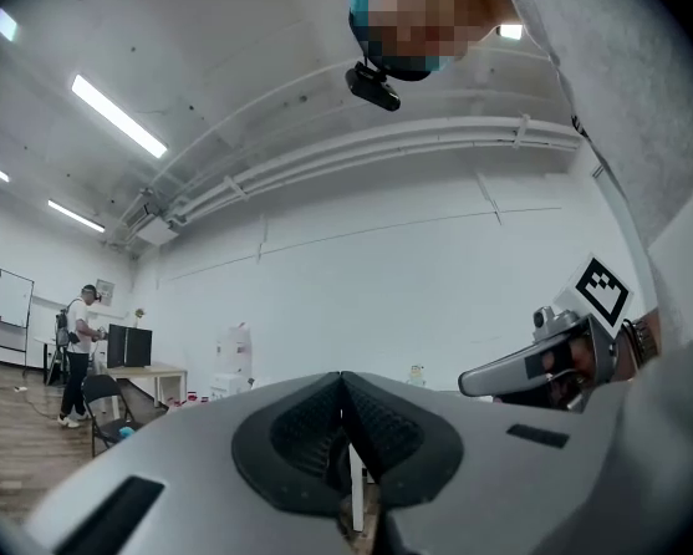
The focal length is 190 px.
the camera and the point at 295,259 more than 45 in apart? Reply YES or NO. YES
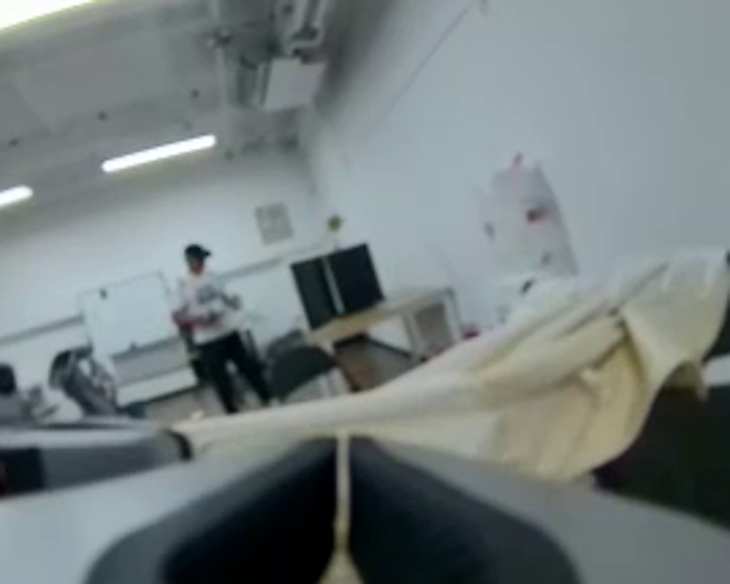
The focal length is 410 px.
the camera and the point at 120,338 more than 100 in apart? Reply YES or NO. YES
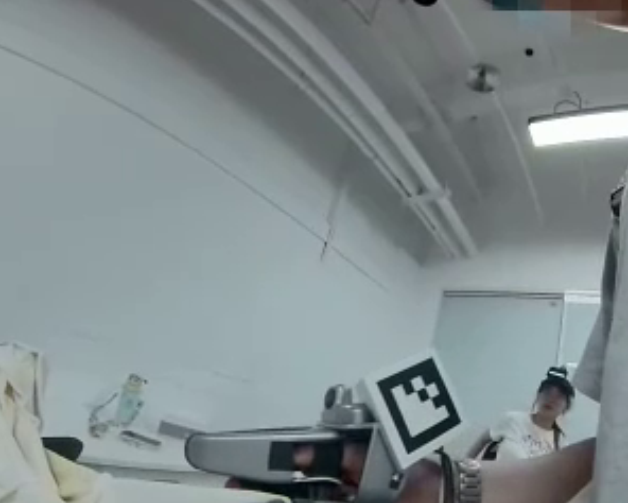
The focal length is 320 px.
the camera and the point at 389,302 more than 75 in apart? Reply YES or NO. YES
